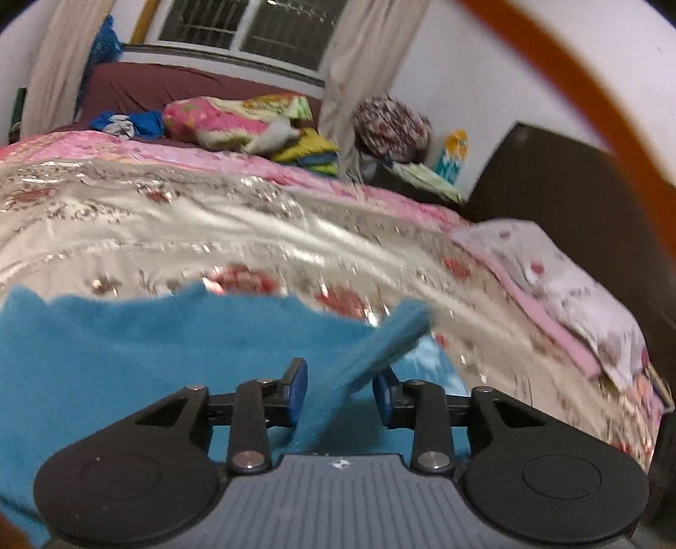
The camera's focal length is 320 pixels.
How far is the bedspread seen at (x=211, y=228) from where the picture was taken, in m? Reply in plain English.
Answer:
In this image, the depth of the bedspread seen at (x=211, y=228) is roughly 0.442 m.
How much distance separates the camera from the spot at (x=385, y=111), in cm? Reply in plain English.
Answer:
In camera coordinates, the spot at (x=385, y=111) has a depth of 163.3 cm.
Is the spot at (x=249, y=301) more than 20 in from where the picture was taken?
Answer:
No
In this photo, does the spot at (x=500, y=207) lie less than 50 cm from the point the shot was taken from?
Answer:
No
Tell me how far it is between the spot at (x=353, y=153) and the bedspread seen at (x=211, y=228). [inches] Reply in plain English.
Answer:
distance from the spot at (x=353, y=153) to the bedspread seen at (x=211, y=228) is roughly 65.7 in
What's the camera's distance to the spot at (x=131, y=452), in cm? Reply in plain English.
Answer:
Looking through the camera, the spot at (x=131, y=452) is about 5.2 cm away.
